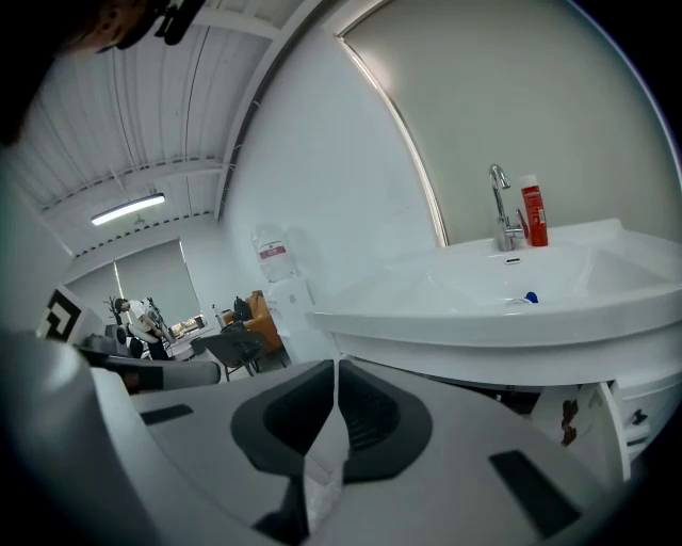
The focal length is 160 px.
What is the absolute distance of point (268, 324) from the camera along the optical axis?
160.3cm

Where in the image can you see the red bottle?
(534, 212)

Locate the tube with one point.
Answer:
(526,299)

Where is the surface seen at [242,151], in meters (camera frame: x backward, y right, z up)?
(-1.542, -1.232, 1.584)

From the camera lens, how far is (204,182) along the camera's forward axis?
1.99 m

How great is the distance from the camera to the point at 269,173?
1.27 metres

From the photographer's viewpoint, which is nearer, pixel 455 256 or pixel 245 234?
pixel 455 256

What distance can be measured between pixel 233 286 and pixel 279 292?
2.87 m

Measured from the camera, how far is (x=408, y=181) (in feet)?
1.95

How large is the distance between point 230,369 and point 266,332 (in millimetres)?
777

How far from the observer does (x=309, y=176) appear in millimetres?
957

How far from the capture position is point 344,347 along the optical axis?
40.4 centimetres

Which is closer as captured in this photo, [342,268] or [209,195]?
[342,268]

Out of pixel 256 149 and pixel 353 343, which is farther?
pixel 256 149

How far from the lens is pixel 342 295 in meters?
0.45

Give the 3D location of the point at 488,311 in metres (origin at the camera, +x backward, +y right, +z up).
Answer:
(-0.155, 0.182, -0.042)

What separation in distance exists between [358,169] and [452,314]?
0.81 meters

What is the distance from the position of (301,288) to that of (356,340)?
37.88 inches

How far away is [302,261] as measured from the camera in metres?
1.28
